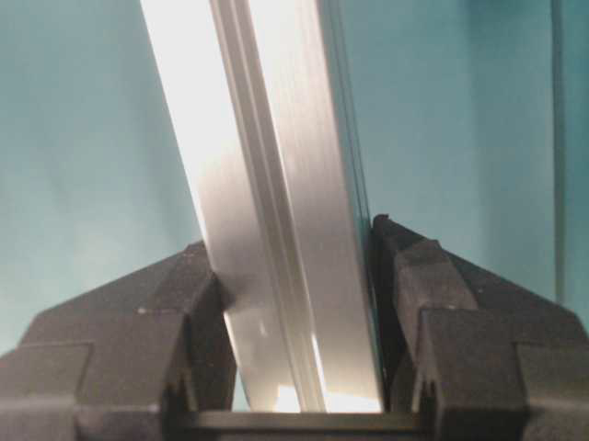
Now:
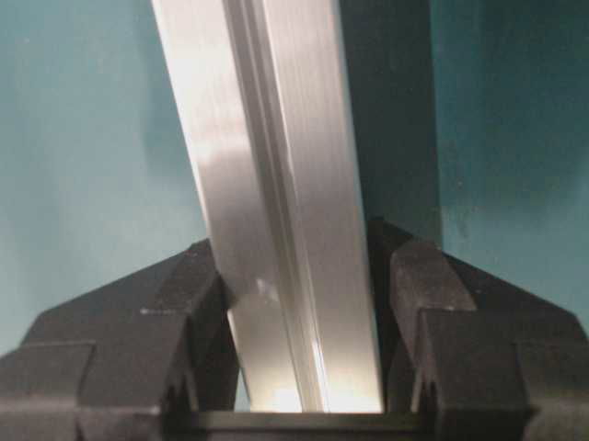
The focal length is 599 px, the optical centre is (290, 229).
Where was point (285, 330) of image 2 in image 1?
moved
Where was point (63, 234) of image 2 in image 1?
[153, 118]
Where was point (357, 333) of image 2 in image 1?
moved
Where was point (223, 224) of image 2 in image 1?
moved
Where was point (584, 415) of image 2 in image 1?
on the gripper
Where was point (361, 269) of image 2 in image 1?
moved
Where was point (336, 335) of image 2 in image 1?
moved
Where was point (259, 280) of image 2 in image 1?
moved
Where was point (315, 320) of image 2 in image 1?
moved
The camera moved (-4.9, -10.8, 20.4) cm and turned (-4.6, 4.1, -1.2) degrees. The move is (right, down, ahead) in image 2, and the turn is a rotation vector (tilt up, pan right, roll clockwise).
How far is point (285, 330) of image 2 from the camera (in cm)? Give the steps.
In image 1: it moved, so can't triangulate
Depth by eye ≈ 12.4 cm
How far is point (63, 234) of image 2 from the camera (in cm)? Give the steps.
In image 1: (153, 118)
Lens distortion: small
Corrected for the turn = (153, 118) rotated by (4.6, -4.1, 1.2) degrees = (107, 61)
Shift in y = 61 − 234 = -173 px
Pixels from centre = 61 − 229 = -168 px
Depth = (focal length × move down − pixels from centre × move ahead) / shift = (599 × (-10.8) − (-168) × 20.4) / (-173) = (-6469.2 − (-3427.2)) / (-173) = -3042 / (-173) = 17.6 cm
